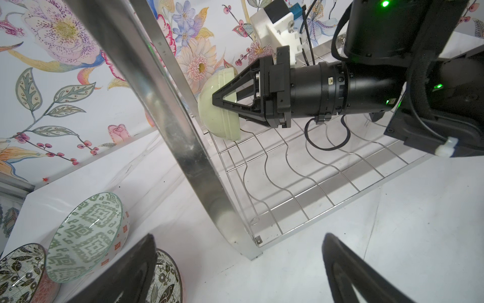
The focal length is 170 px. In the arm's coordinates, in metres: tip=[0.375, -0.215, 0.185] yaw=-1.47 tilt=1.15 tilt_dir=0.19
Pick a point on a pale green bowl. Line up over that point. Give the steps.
Pale green bowl: pixel (212, 118)
Going straight down, the gripper lands at: (266, 272)
Offset right in the picture ≈ -0.055 m
Offset up in the picture ≈ 0.182 m
Picture right, in the arm's axes = (cos(yaw), sin(yaw)) = (cos(-1.47), sin(-1.47)) = (0.101, -0.995)
Picture up, in the arm's axes = (-sin(yaw), cos(yaw)) = (0.995, 0.101)
Move = offset right × picture right + offset up × picture up = -0.055 × (0.101, -0.995) + 0.182 × (0.995, 0.101) = (0.176, 0.073) m
Target = tip + move = (0.375, -0.215) + (0.176, 0.073) = (0.551, -0.142) m
Distance to move = √(0.176² + 0.073²) = 0.191 m
Lined up to begin with (within 0.02 m)? 0.191 ≥ 0.02, so no
